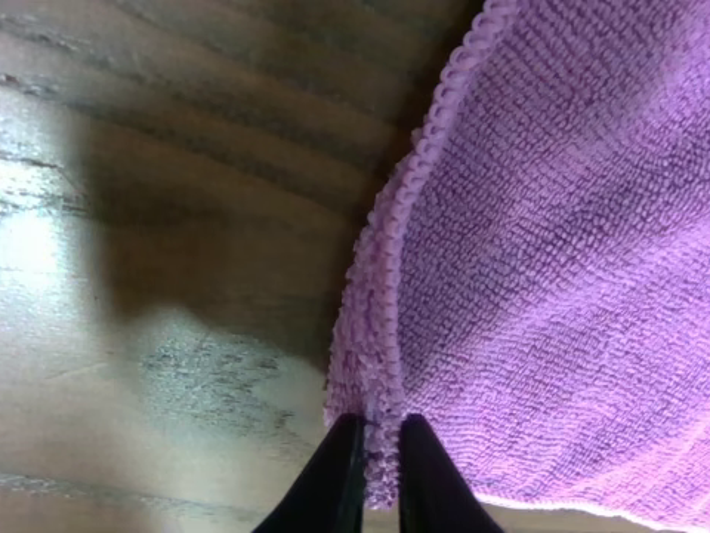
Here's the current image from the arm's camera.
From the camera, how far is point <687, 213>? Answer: 3.9 in.
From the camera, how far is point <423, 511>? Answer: 2.4 in.
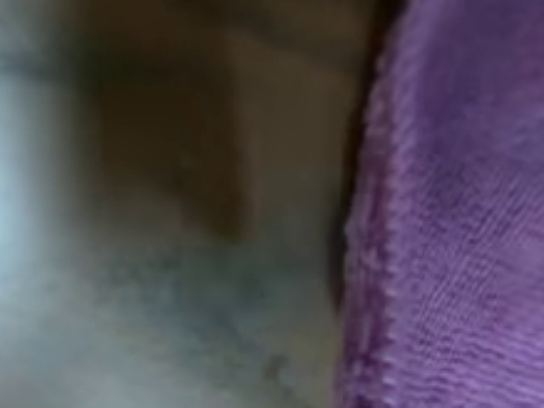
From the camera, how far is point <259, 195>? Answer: 4.6 in.
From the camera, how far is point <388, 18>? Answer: 4.4 in.
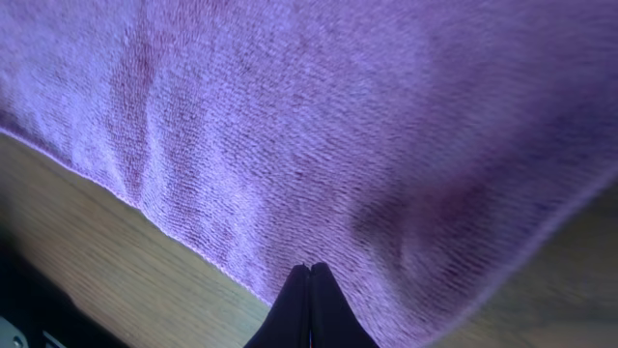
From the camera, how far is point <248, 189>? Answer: 5.0 in.
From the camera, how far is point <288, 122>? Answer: 4.4 in.
